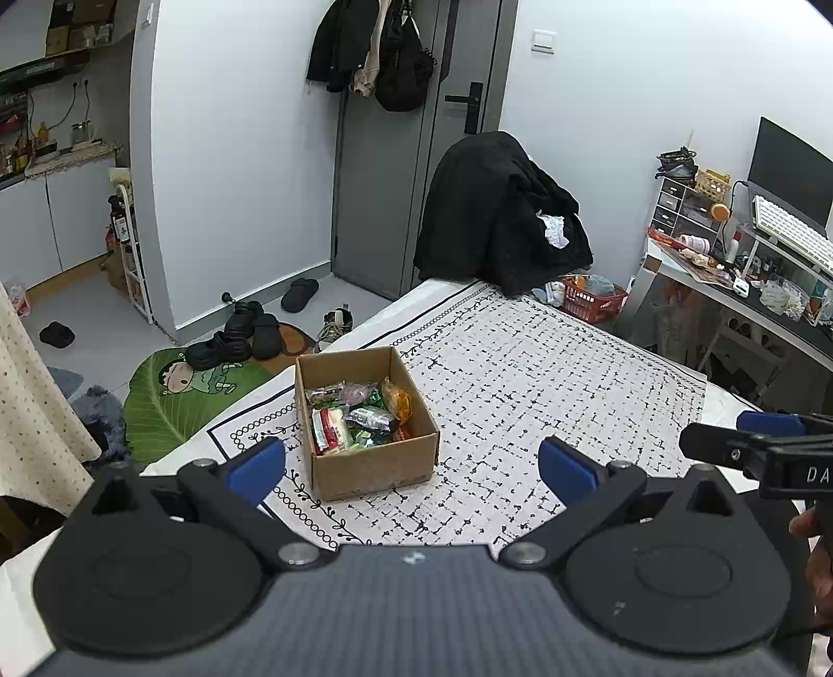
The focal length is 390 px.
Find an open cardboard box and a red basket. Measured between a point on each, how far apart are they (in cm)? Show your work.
Open cardboard box: pixel (365, 469), depth ≈ 43.0 cm
Red basket: pixel (594, 300), depth ≈ 86.9 cm
Difference in the image plane ≈ 55.9 cm
Depth difference = 86.9 - 43.0 = 43.9 cm
Distance = √(difference in the image plane² + depth difference²) = √(55.9² + 43.9²) = 71.1 cm
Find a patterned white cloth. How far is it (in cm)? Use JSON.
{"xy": [521, 396], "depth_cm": 64.6}
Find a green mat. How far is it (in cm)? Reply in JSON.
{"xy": [177, 391], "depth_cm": 113.0}
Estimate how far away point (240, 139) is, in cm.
118.5
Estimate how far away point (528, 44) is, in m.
0.977
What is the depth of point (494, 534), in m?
0.421
